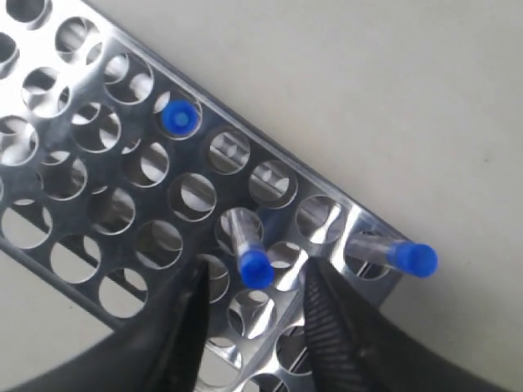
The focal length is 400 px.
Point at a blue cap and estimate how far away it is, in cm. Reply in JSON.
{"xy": [257, 271], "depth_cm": 14.5}
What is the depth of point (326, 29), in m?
0.262
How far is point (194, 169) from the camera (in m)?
0.177
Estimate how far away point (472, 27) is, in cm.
26.2
